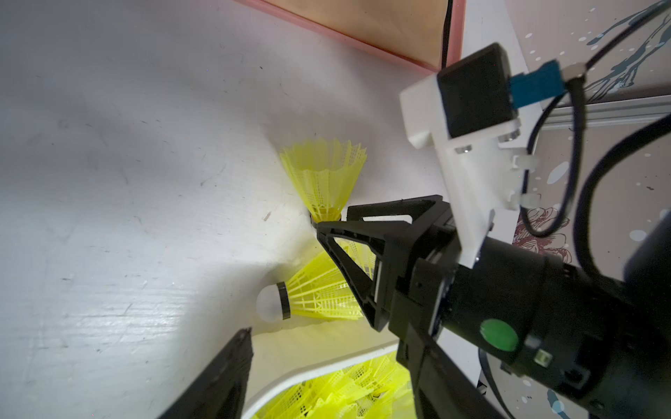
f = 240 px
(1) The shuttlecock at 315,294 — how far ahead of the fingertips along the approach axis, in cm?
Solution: About 6.9 centimeters.
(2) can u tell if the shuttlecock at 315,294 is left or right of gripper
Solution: Left, I think.
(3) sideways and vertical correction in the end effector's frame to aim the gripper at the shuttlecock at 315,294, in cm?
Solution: It's 1.3 centimeters left and 5.0 centimeters down.
